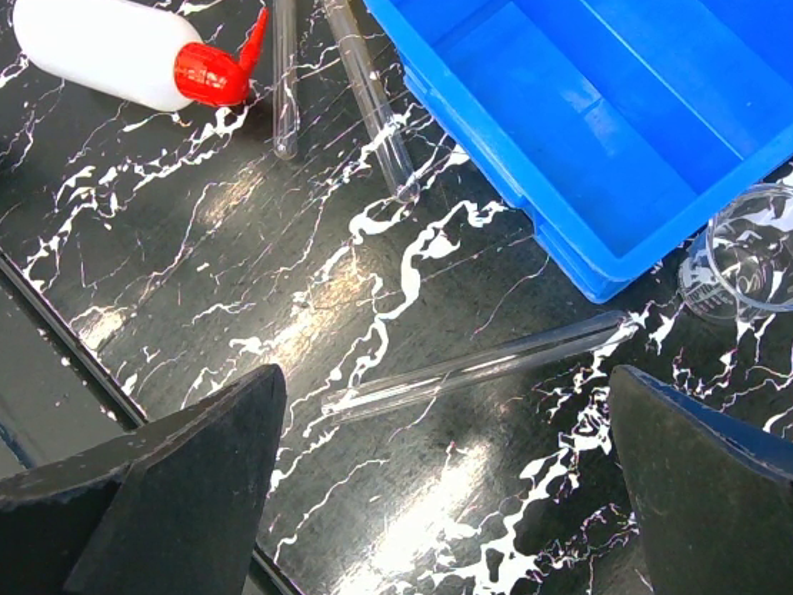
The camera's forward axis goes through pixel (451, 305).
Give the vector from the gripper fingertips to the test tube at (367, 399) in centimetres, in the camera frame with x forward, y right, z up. 17.8, -4.7, -3.6
